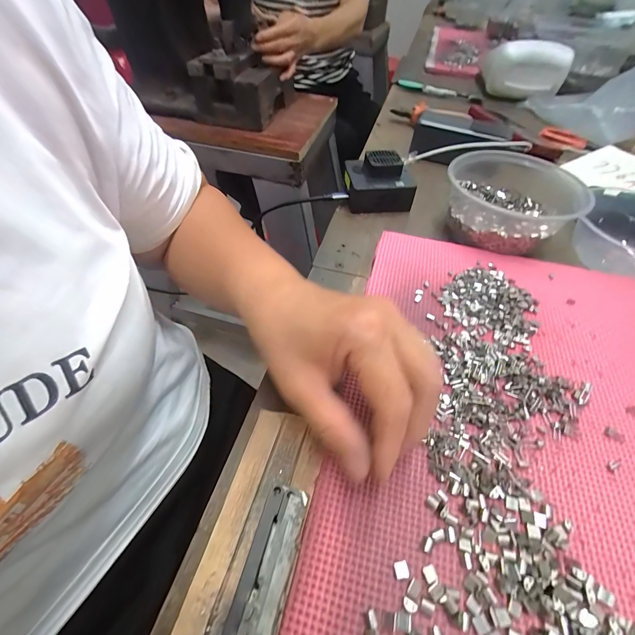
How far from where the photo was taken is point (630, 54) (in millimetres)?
662

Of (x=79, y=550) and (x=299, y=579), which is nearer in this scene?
(x=299, y=579)

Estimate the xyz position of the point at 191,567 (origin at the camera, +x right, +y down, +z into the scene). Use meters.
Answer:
(-0.069, 0.137, 0.174)

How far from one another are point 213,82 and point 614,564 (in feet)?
2.533

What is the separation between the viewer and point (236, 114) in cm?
59.4

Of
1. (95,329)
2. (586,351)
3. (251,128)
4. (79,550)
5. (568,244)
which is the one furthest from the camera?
(251,128)

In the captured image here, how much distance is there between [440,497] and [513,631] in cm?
6.0

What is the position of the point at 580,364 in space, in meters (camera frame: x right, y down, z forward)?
(0.207, 0.037, 0.250)

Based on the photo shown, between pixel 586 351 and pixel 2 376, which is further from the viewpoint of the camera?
pixel 586 351

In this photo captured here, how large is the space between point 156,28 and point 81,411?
0.693m

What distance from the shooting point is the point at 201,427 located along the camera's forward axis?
1.004 feet

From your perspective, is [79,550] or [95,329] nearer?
[95,329]

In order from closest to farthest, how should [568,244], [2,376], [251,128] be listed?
[2,376] < [568,244] < [251,128]

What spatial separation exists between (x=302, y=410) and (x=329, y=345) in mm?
38

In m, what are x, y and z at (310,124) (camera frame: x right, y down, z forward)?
(-0.015, -0.400, 0.660)

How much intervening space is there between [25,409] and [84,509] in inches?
4.63

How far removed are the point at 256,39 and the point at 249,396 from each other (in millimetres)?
651

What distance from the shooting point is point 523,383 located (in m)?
0.230

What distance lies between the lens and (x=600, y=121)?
0.552 metres

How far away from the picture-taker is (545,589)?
0.159 m

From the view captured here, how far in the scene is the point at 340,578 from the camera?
0.163 metres

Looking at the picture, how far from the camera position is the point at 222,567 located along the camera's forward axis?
0.571 ft

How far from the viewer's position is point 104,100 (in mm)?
189
